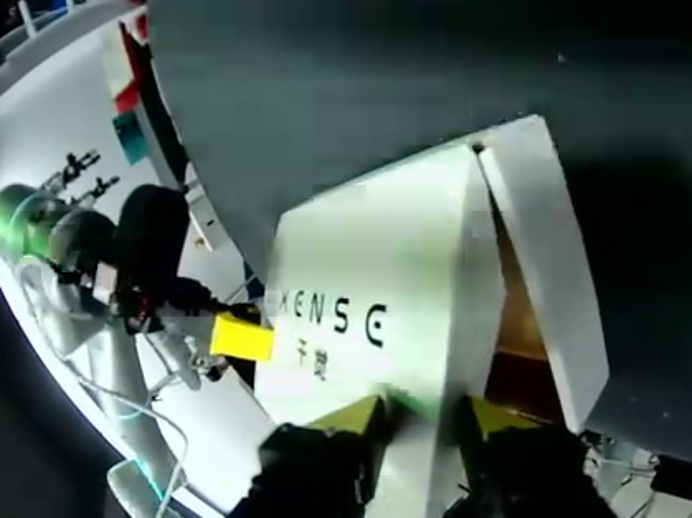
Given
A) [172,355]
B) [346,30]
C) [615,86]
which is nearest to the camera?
[615,86]

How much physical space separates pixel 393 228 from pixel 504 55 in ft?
0.273

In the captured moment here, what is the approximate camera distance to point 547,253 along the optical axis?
10.5 centimetres

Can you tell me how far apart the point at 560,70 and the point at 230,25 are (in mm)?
282

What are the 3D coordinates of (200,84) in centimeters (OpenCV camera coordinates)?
(-20.5, -22.7, 39.3)

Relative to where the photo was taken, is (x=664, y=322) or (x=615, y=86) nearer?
(x=615, y=86)

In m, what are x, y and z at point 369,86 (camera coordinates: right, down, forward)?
(0.009, -0.092, 0.168)

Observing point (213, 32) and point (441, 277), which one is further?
point (213, 32)

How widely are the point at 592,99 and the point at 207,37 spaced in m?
0.374

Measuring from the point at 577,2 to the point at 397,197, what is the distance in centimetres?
10.4

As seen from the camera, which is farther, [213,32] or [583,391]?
[213,32]

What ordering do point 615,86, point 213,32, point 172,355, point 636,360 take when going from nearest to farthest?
point 615,86, point 636,360, point 213,32, point 172,355

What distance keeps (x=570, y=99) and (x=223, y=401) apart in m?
3.336

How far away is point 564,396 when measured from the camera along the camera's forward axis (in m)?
0.114

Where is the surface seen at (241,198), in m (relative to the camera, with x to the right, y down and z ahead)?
(-0.157, -0.088, 0.496)

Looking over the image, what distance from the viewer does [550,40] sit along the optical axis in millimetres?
84

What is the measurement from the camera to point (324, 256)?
8.04 inches

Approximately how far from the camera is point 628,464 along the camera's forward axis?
621 millimetres

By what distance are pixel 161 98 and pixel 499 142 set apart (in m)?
1.373

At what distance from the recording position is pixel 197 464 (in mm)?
2655

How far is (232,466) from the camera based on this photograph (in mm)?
2831

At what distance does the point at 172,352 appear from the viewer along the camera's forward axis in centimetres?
144.4

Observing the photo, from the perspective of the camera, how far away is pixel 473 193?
109 millimetres
